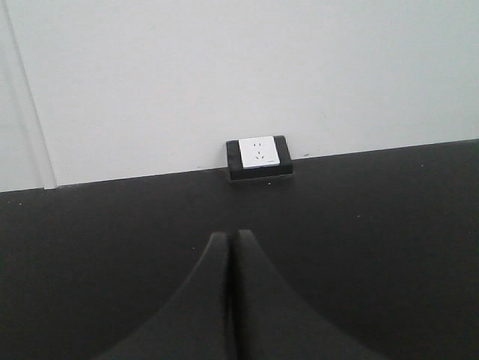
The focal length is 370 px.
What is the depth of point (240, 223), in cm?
66.3
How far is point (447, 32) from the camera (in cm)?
86.0
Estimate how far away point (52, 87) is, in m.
0.82
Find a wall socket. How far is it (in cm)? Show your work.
Position in the image: (258, 151)
Endpoints: (240, 154), (276, 150)
Apparent size = √((276 - 240)² + (154 - 150)²) = 36 px
Real size ≈ 8.6 cm
Distance = focal length · real size / apparent size = 370 · 8.6 / 36 = 88.4 cm
